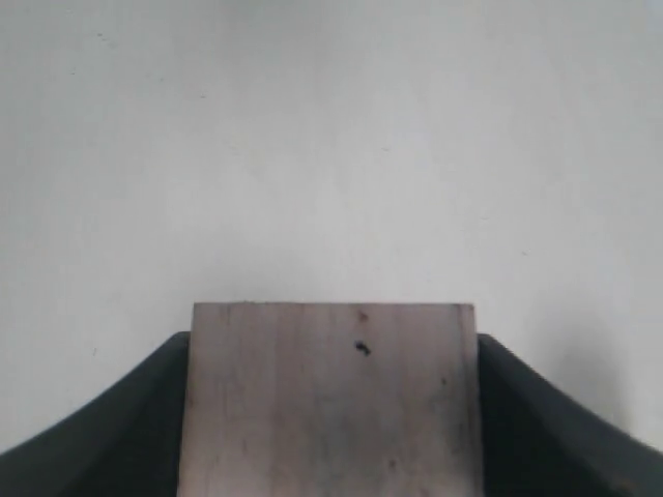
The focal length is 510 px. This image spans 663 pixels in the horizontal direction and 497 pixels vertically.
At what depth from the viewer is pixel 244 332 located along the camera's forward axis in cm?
10.4

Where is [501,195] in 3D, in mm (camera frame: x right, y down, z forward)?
(118, -23, 351)

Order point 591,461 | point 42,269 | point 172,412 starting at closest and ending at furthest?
point 591,461
point 172,412
point 42,269

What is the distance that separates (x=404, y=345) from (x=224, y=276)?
0.227m

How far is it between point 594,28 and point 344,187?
0.803ft

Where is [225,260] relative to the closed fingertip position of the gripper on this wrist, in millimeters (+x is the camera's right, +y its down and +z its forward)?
(-65, -12, 197)

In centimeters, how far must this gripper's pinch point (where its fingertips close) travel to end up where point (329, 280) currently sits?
20.0

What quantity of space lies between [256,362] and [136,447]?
0.091 ft

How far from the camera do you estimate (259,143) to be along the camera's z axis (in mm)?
345

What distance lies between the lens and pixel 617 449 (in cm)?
7.2

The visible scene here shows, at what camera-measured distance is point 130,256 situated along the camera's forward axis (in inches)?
12.31

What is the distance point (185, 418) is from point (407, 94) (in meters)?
0.312

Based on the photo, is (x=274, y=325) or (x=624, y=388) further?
(x=624, y=388)

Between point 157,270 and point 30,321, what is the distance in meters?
0.074

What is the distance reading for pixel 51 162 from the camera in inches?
12.86

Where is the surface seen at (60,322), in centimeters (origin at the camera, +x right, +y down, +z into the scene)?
(-15.5, 5.4, 29.7)

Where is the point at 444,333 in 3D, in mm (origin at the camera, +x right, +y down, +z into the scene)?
(23, 21, 103)

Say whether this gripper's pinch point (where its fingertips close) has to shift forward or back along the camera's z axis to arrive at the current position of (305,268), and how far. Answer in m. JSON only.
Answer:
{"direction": "forward", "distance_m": 0.201}

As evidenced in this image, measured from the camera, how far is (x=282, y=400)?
86mm

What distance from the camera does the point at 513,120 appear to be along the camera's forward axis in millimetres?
371

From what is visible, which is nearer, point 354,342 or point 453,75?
point 354,342

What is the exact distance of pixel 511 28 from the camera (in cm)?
39.6

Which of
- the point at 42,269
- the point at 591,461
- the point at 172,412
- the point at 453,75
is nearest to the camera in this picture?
the point at 591,461

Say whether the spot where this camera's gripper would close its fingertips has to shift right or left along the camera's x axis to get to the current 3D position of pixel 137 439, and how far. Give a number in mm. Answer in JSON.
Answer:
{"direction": "left", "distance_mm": 30}

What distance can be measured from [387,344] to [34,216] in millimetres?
288

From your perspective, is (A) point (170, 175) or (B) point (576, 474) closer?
(B) point (576, 474)

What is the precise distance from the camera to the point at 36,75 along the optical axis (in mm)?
345
